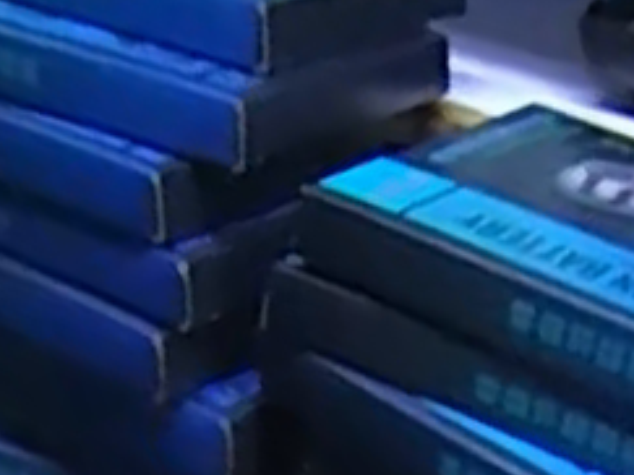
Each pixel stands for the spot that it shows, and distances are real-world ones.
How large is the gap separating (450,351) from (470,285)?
2.1 centimetres

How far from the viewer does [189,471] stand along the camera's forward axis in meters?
0.419

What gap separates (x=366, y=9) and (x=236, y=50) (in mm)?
45

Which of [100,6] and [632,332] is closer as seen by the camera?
[632,332]

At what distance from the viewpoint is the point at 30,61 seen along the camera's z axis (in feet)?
1.385

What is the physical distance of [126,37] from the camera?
0.423 meters

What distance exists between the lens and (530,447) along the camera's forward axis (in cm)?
36.5

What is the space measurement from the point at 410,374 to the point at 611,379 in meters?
0.054

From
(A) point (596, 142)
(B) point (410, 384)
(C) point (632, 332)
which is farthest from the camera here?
(A) point (596, 142)

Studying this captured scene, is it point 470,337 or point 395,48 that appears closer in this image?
point 470,337

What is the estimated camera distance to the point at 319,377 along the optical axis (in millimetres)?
402

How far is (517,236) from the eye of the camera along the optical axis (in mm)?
373

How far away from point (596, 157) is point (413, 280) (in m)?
0.066

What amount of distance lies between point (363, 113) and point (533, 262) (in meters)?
0.099

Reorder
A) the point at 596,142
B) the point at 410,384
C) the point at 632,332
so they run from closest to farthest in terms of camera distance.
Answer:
the point at 632,332 → the point at 410,384 → the point at 596,142

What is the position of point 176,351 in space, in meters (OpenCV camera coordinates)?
(-0.032, 0.026, 0.411)

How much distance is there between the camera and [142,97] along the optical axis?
0.411 m

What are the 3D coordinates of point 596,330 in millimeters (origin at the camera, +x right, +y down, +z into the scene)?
(55, 18, 348)

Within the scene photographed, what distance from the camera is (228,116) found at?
0.400m

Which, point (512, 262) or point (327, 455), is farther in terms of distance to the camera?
point (327, 455)

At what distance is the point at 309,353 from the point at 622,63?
5.14 inches

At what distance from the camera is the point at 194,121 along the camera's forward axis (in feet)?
1.312

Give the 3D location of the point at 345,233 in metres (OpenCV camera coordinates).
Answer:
(0.006, -0.001, 0.388)
